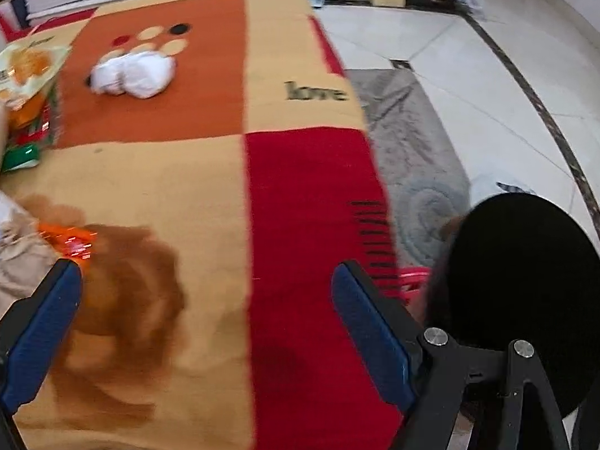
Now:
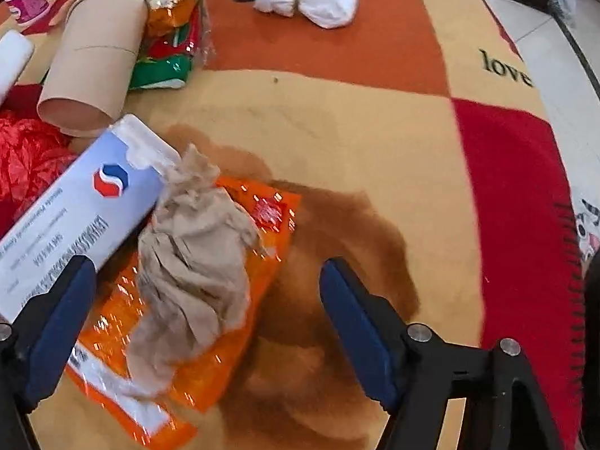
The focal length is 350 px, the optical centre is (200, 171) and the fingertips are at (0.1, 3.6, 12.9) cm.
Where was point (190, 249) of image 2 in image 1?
[11, 269]
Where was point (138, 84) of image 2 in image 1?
[7, 167]
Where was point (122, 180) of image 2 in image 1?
out of view
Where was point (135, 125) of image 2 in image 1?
[0, 197]
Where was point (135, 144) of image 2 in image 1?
out of view
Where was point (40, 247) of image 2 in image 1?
out of view
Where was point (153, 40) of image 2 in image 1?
[19, 132]
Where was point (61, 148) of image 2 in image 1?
out of view
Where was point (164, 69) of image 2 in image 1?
[21, 154]
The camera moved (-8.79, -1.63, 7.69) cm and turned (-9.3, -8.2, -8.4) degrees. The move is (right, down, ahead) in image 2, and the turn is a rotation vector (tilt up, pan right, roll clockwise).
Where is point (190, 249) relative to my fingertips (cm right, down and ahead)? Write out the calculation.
Match in image 1: (11, 269)
Lens distortion: too large to triangulate
Depth by eye ~ 12.5 cm
Right of the camera = (x - centre x) * depth / focal length = (190 - 200) * 12.5 / 350 = -0.4 cm
Down from the camera = (y - centre y) * depth / focal length = (249 - 171) * 12.5 / 350 = 2.8 cm
Offset = (right, down, depth) - fingertips = (-0.4, 2.8, 12.5) - (0.1, 3.6, 12.9) = (-0.5, -0.8, -0.4) cm
Between the fingers? yes
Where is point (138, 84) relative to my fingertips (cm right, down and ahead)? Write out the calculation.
Match in image 1: (7, 167)
Lens distortion: too large to triangulate
Depth by eye ~ 23.3 cm
Right of the camera ~ -4.3 cm
Down from the camera ~ -6.0 cm
Offset = (right, down, depth) - fingertips = (-4.3, -6.0, 23.3) - (0.1, 3.6, 12.9) = (-4.4, -9.6, 10.4) cm
Between the fingers? no
